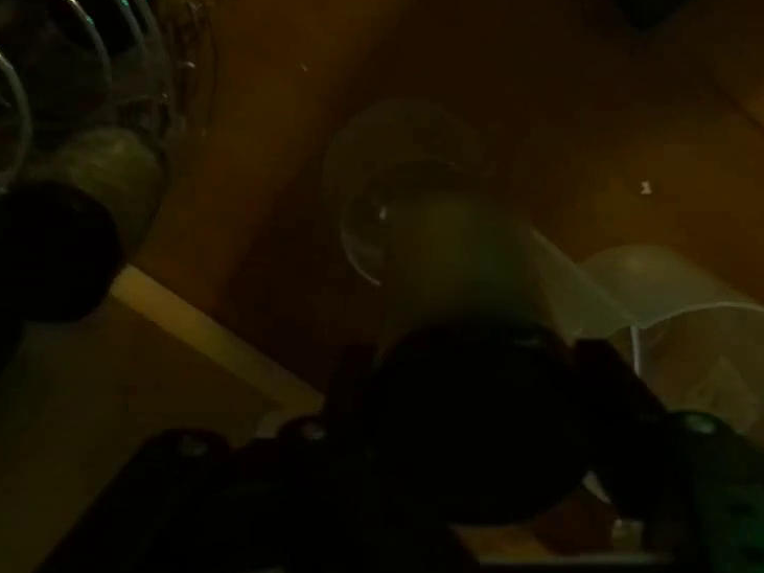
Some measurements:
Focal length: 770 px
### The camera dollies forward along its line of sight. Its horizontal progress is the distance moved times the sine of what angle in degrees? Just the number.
25

